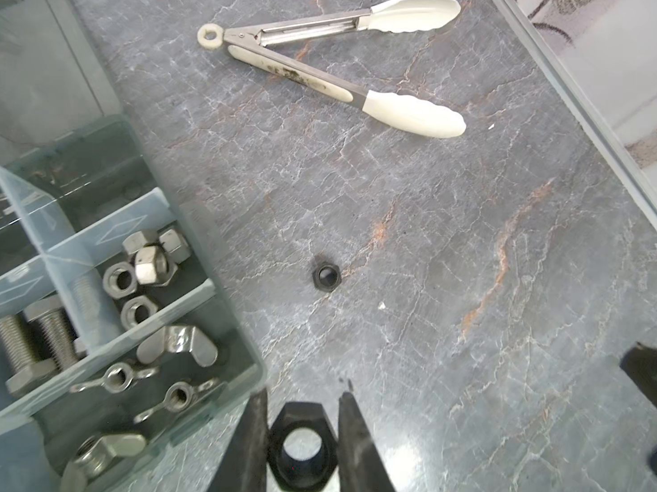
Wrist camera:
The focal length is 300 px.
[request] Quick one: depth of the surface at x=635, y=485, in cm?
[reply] I'd estimate 26.2 cm.
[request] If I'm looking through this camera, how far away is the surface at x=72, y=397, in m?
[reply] Looks like 0.193 m.
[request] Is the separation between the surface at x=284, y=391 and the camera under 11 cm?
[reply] nope
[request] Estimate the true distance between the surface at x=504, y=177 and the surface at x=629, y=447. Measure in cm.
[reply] About 22.7 cm apart.
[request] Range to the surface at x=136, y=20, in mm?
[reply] It's roughly 260 mm from the lens.
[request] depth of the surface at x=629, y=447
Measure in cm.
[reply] It's 26.7 cm away.
